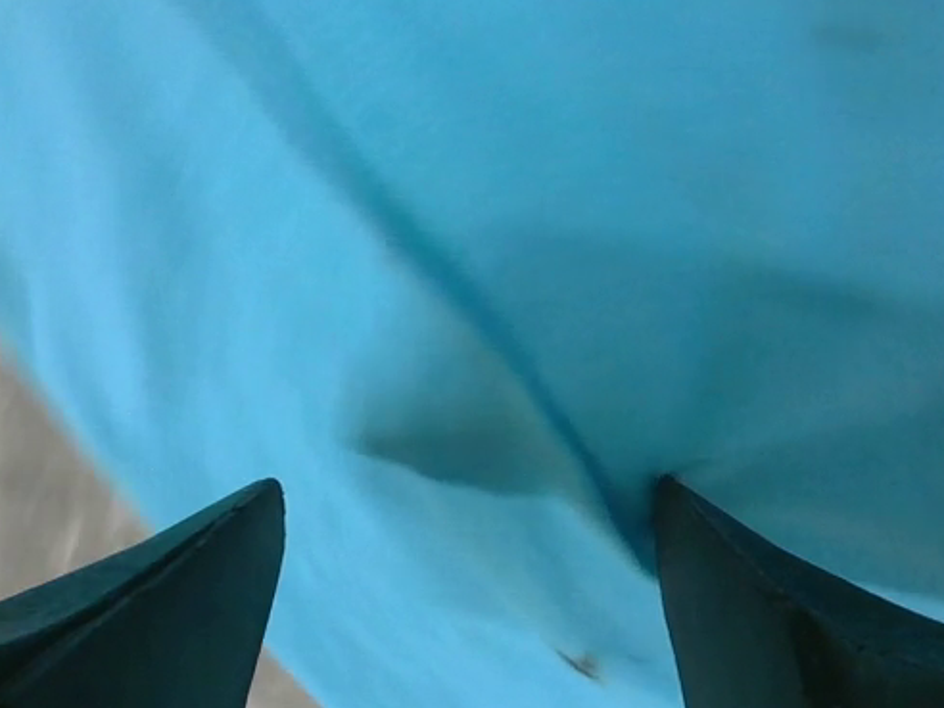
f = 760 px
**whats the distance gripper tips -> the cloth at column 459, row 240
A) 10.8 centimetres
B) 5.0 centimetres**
B) 5.0 centimetres

